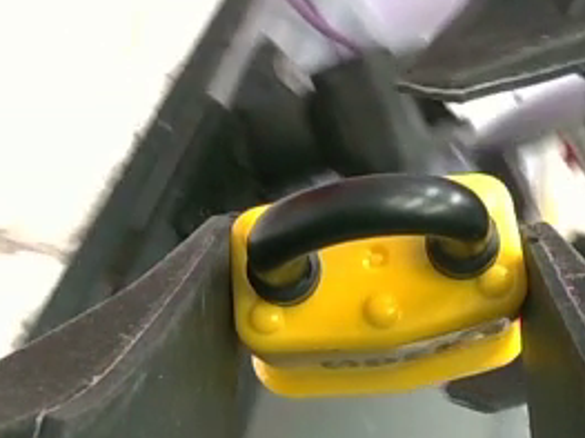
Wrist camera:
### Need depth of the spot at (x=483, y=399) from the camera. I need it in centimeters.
21.9 cm.

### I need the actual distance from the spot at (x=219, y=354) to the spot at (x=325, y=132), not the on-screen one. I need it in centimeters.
41.7 cm.

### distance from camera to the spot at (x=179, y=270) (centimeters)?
12.2 cm.

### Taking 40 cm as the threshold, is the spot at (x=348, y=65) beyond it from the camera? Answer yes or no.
Yes.

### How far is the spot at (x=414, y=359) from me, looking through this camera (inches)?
5.8 in.

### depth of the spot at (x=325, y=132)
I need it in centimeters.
53.6 cm.

